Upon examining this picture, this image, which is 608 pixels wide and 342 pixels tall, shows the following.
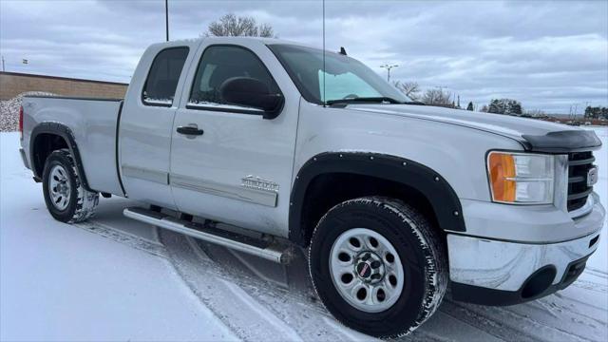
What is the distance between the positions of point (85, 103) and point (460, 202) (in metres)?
3.93

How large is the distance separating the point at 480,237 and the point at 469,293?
13.5 inches

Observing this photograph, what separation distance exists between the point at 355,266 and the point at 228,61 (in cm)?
199

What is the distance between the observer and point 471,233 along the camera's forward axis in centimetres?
269

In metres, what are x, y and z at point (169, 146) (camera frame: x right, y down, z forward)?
(-1.11, -0.20, 4.15)

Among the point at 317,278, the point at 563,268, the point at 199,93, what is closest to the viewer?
the point at 563,268

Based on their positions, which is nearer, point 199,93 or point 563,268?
point 563,268

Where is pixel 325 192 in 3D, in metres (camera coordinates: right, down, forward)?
(0.15, 0.15, 3.48)

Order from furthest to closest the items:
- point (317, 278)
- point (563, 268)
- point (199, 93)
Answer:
point (199, 93), point (317, 278), point (563, 268)

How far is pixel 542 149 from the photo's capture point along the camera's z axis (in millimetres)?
2656

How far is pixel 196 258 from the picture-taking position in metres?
4.44

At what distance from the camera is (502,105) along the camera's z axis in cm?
633

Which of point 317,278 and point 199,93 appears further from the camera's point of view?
point 199,93

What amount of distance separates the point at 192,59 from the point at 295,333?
244cm

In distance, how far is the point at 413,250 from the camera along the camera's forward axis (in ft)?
9.23

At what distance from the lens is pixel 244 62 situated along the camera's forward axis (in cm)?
393

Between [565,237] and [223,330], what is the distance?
2047mm

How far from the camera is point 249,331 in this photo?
122 inches

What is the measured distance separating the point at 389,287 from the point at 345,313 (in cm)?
36

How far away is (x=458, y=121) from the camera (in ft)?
9.51

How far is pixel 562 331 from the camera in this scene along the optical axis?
3311 millimetres

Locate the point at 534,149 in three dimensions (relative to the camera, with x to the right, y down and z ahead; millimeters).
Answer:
(1213, -113, 2637)
